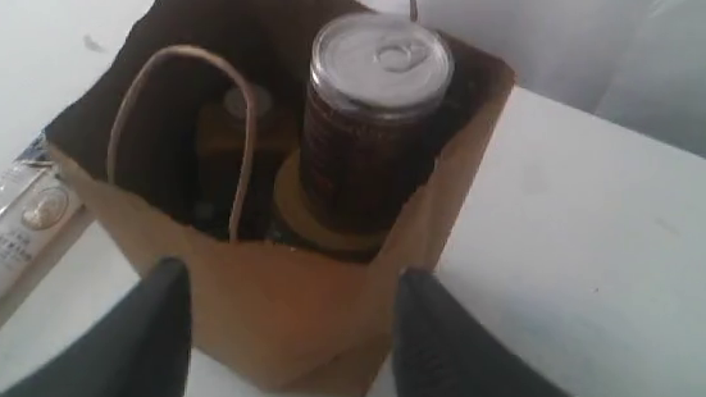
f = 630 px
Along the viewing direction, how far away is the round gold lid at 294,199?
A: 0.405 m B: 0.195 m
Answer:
A
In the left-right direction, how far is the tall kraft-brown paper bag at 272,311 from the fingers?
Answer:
0.011 m left
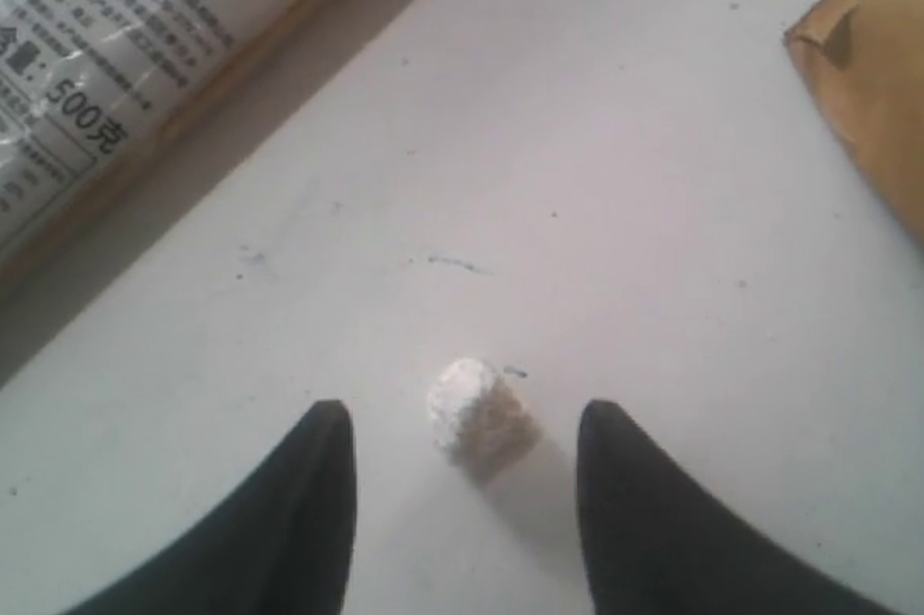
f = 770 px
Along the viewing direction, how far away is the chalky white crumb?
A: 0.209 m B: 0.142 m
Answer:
B
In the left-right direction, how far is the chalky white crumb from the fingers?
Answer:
0.003 m right
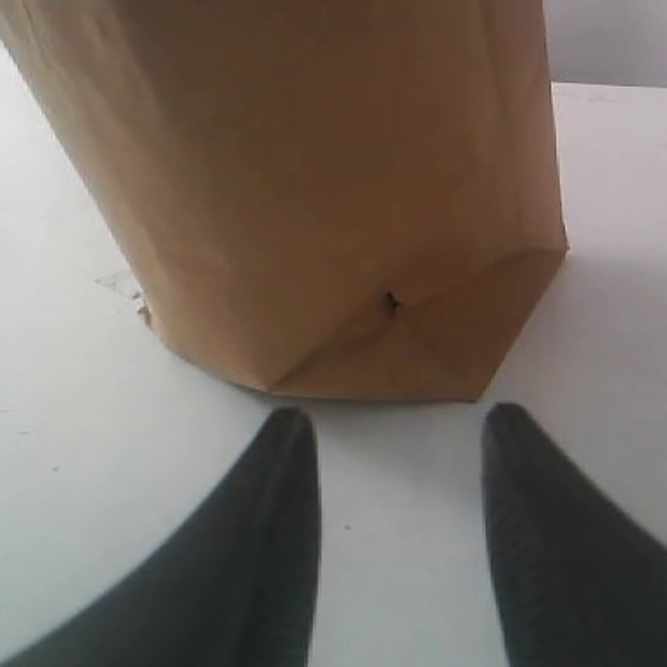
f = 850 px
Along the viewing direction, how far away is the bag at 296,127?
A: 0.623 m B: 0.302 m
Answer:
B
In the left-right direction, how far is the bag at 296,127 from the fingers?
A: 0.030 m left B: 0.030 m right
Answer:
A
